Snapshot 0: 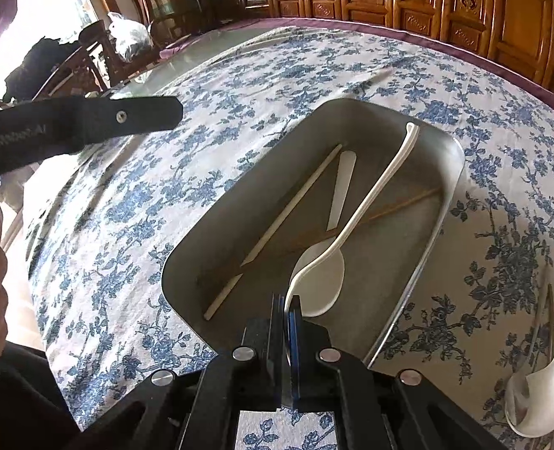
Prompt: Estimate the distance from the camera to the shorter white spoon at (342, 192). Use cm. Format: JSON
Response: {"estimate_cm": 20.4}

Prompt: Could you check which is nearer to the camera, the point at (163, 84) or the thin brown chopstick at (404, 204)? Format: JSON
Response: {"estimate": "thin brown chopstick at (404, 204)"}

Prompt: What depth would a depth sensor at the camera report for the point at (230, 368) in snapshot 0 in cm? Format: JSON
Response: {"estimate_cm": 7.0}

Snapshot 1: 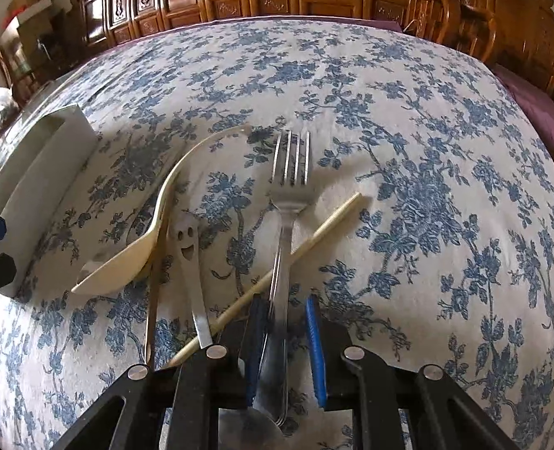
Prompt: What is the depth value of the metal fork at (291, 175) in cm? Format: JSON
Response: {"estimate_cm": 17.3}

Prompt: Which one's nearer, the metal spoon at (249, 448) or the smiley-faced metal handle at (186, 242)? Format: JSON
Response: {"estimate": "metal spoon"}

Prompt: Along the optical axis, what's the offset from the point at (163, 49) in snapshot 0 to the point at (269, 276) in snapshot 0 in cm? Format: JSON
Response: {"estimate_cm": -101.7}

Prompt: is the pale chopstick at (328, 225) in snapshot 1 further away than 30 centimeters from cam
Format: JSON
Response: {"estimate": false}

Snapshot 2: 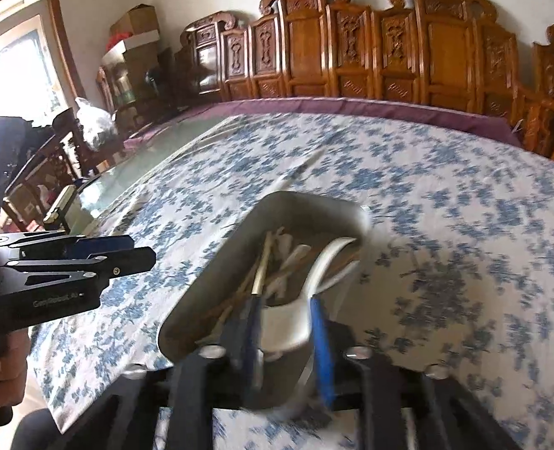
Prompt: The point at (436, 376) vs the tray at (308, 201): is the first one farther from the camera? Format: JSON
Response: {"estimate": false}

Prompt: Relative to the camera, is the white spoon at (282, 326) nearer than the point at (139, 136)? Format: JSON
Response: {"estimate": true}

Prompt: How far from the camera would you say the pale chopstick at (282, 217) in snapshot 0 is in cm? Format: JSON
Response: {"estimate_cm": 20.4}

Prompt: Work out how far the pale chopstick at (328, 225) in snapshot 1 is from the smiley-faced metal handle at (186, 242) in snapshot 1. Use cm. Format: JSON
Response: {"estimate_cm": 8.5}

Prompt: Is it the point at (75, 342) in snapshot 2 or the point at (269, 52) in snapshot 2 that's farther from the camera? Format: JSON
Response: {"estimate": "point at (269, 52) in snapshot 2"}

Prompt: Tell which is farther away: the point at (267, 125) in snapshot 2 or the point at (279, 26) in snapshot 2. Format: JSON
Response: {"estimate": "point at (279, 26) in snapshot 2"}

